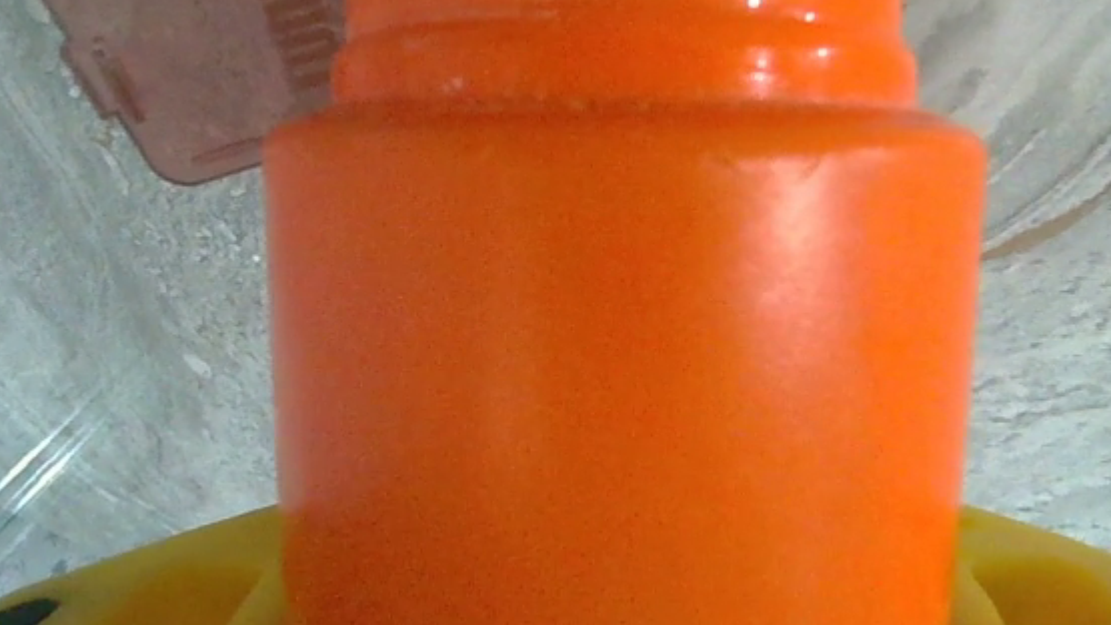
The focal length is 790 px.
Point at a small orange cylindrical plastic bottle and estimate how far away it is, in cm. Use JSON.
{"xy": [623, 219], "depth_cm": 4.8}
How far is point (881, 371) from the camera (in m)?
0.053
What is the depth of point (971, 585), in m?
0.065
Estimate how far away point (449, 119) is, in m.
0.050
